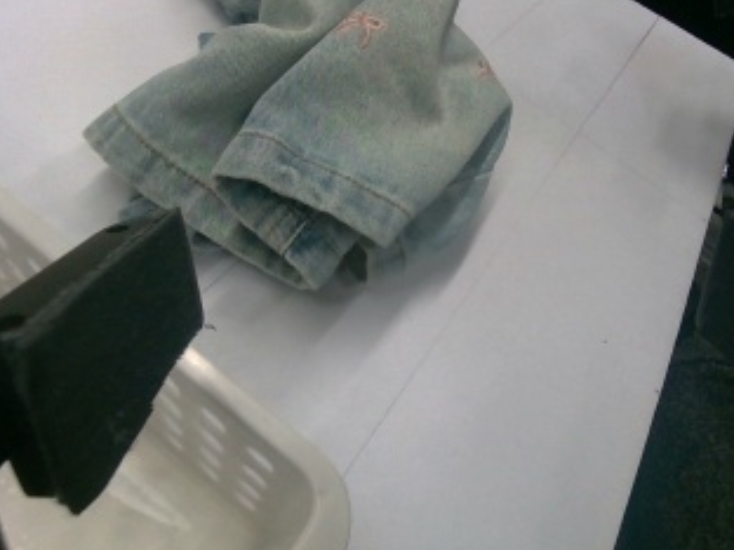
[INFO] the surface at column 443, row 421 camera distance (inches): 8.4
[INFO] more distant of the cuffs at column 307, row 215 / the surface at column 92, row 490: cuffs at column 307, row 215
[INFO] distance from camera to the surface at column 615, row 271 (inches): 11.2
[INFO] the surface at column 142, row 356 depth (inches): 3.0
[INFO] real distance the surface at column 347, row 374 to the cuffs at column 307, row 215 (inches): 2.7
